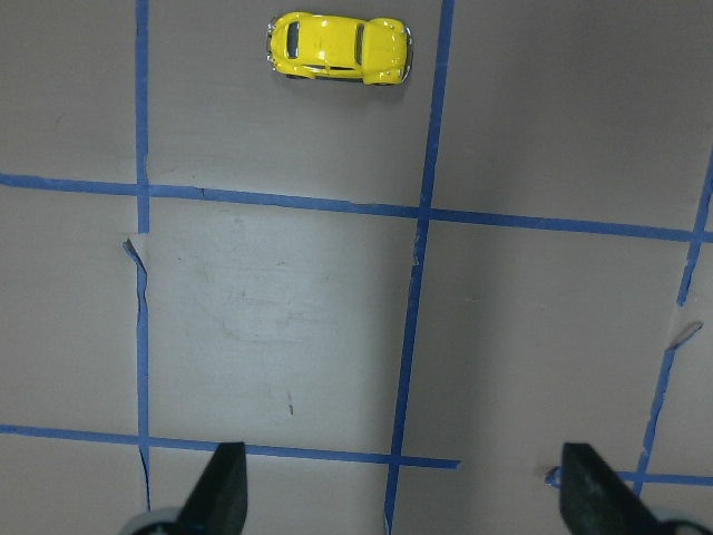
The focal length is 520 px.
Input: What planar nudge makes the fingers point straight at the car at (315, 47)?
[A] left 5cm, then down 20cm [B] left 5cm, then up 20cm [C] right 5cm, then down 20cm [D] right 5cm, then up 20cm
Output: [B]
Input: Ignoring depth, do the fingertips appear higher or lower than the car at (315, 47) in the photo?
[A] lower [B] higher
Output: [A]
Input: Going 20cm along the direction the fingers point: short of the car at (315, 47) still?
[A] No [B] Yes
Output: [B]
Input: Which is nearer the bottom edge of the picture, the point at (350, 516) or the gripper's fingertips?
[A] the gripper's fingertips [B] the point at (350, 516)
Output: [B]
